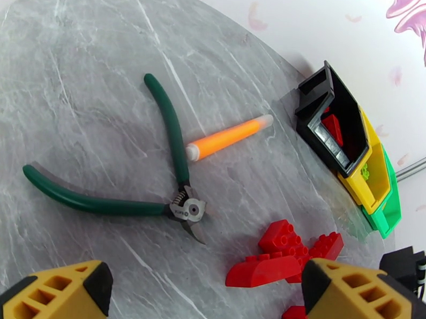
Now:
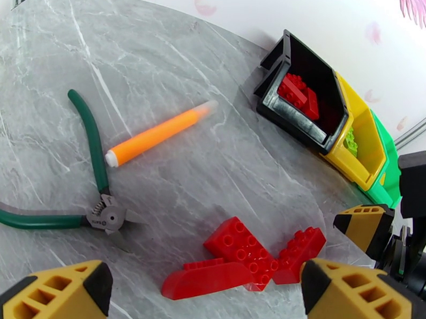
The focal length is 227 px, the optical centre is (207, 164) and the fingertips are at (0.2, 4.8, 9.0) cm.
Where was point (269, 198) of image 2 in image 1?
[303, 208]
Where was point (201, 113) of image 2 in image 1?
[261, 124]
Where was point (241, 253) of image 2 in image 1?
[292, 251]
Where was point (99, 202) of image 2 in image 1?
[181, 192]
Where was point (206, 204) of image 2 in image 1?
[262, 206]
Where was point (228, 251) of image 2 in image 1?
[282, 248]
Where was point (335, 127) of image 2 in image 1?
[357, 155]
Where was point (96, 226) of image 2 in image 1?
[178, 216]
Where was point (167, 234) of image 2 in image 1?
[233, 229]
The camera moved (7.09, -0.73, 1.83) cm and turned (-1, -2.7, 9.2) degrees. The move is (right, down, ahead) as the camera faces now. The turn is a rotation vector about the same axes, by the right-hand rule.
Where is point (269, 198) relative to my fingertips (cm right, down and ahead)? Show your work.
Match in image 1: (303, 208)
Lens distortion: too large to triangulate
Estimated depth ≈ 23.3 cm
Right of the camera ≈ 6.5 cm
Down from the camera ≈ 3.7 cm
From the fingertips = (right, down, depth) - fingertips = (6.5, 3.7, 23.3) - (0.2, 4.8, 9.0) = (6.3, -1.1, 14.3) cm
Would closing now pinch that exact spot? no
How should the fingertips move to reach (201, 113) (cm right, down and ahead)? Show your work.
Match in image 1: (261, 124)
Lens distortion: small
Without the rotation = (261, 124) rotated by (1, 2.7, -9.2) degrees = (265, 110)
Shift in x = 265 - 201 = 64 px
Pixels from centre = 265 - 207 = 58 px
Depth = (focal length × move right - pixels from centre × move ahead) / shift = (227 × 7.09 - 58 × 1.83) / 64 = (1609.43 - 106.14) / 64 = 1503.29 / 64 = 23.5 cm
Right of the camera ≈ -0.7 cm
Down from the camera ≈ -5.4 cm
From the fingertips = (right, down, depth) - fingertips = (-0.7, -5.4, 23.5) - (0.2, 4.8, 9.0) = (-0.9, -10.2, 14.5) cm
Would closing now pinch that exact spot? no
